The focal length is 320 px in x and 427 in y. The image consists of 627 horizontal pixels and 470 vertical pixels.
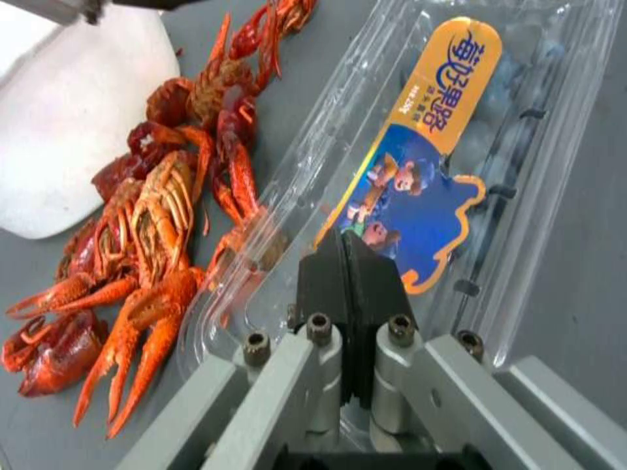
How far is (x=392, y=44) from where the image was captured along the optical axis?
0.220m

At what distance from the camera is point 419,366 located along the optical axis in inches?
3.10

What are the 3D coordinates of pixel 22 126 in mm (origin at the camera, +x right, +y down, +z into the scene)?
(-176, -50, 189)

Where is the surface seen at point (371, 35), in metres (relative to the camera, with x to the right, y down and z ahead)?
(0.042, -0.112, 0.233)

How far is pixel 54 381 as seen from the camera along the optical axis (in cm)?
16.8

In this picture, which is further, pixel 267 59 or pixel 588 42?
pixel 267 59

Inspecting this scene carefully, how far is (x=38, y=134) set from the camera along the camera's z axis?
19.7cm

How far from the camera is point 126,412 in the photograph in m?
0.148

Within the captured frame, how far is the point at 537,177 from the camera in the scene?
0.142 meters

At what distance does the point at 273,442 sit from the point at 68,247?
0.213m

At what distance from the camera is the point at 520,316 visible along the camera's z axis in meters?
0.120

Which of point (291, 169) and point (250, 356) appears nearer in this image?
point (250, 356)

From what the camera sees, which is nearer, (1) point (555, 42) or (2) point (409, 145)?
(2) point (409, 145)

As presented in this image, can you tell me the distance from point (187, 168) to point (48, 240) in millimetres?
161

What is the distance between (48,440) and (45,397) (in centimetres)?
2.4

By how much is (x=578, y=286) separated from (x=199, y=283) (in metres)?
0.171

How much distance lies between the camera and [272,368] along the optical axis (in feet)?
0.242

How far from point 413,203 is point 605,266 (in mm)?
73

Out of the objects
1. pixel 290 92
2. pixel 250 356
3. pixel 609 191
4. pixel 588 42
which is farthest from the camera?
pixel 290 92

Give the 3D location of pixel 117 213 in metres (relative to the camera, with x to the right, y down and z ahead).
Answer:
(-0.121, -0.011, 0.194)

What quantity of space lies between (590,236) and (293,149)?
155 mm

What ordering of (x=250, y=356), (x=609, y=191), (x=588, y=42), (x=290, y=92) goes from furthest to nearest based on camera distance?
(x=290, y=92) → (x=588, y=42) → (x=609, y=191) → (x=250, y=356)

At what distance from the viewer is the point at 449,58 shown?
158 millimetres
